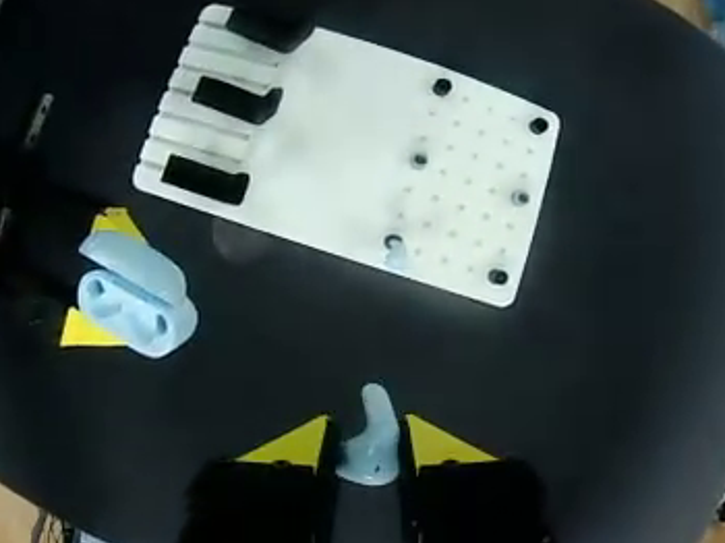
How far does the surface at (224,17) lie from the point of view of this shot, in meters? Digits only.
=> 0.287
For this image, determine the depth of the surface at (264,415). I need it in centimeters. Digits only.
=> 31.2
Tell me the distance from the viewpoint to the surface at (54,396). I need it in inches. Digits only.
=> 11.8
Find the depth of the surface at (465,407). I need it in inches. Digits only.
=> 12.5
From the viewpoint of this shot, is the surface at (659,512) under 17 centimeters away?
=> No
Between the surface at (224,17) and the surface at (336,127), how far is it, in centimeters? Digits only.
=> 13.1
